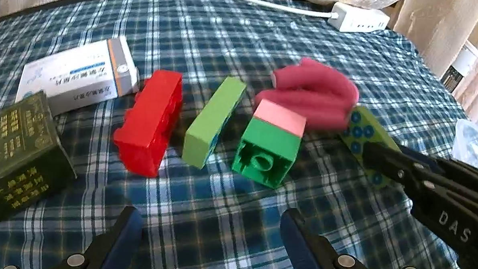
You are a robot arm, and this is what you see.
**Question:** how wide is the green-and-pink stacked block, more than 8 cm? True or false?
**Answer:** false

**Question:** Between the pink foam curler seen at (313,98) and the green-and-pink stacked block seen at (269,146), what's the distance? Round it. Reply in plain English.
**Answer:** It's about 7 cm.

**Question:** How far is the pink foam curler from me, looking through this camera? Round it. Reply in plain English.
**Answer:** Depth: 17 cm.

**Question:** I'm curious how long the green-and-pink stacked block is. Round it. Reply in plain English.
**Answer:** I'd say 5 cm.

